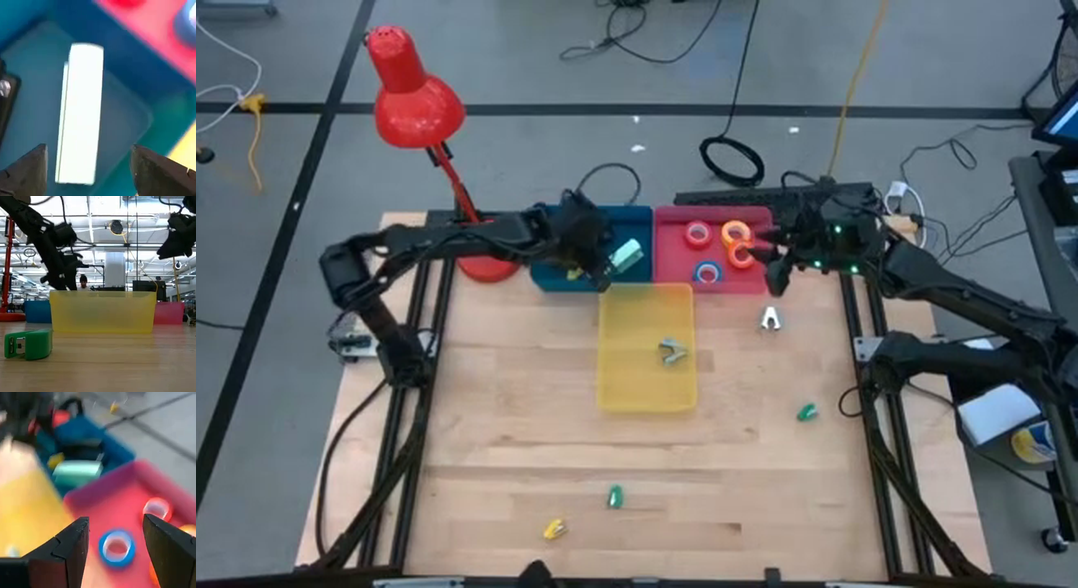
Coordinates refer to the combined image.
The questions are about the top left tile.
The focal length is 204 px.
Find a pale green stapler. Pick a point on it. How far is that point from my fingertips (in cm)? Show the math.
Where the fingertips would meet: at (87, 150), depth ≈ 11.0 cm
Pale green stapler: at (80, 113), depth ≈ 15.9 cm
Ahead = object depth - fingertip depth = 15.9 - 11.0 = 4.9 cm
Right of the fingertips ≈ -0.1 cm
Down from the fingertips ≈ -2.1 cm
Straight-line distance = √(ahead² + right² + down²) = √(4.9² + (-0.1)² + (-2.1)²) = 5.3 cm
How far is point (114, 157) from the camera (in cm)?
20.0
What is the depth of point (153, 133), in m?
0.196
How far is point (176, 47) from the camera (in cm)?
24.0
